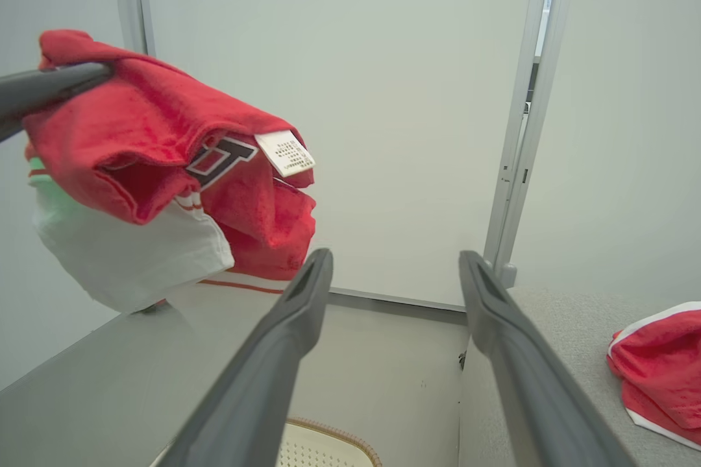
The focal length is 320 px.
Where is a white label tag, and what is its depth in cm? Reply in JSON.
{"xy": [290, 157], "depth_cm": 20.2}
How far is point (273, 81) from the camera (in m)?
0.826
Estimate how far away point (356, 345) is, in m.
0.877
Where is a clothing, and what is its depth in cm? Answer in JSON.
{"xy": [700, 357], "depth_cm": 27.1}
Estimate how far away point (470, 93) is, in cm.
75.7
